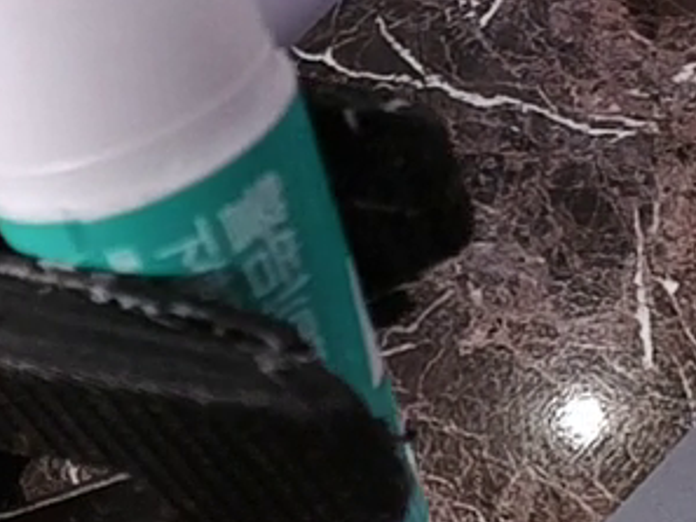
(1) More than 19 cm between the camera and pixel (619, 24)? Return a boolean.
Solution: True
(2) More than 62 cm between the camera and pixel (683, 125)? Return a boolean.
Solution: False
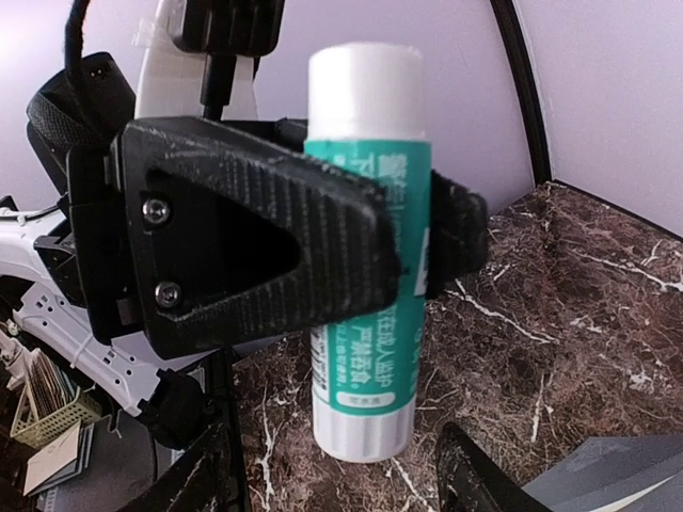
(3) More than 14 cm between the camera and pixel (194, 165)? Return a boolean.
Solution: False
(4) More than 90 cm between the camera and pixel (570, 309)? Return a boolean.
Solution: False
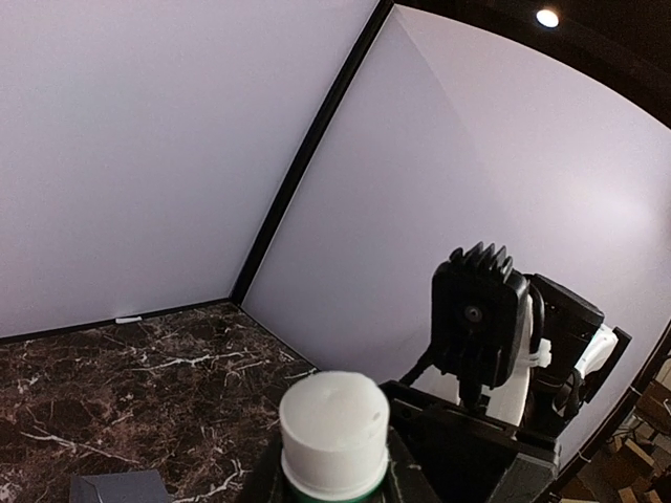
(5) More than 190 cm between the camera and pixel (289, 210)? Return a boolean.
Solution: False
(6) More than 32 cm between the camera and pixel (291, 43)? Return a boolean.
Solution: True
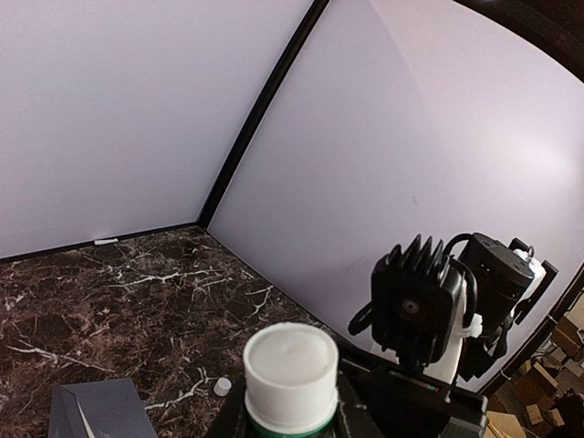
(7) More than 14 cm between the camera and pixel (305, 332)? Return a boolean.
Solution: False
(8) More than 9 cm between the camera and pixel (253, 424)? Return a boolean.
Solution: False
